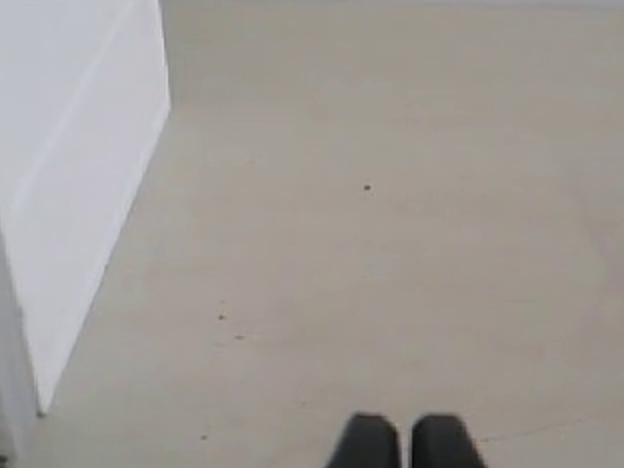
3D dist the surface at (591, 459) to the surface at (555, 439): 1.4 cm.
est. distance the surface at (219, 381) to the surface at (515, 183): 19.1 cm.
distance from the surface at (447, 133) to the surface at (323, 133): 6.6 cm.
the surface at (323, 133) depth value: 52.5 cm.
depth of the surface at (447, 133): 52.3 cm.
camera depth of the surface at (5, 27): 32.1 cm.
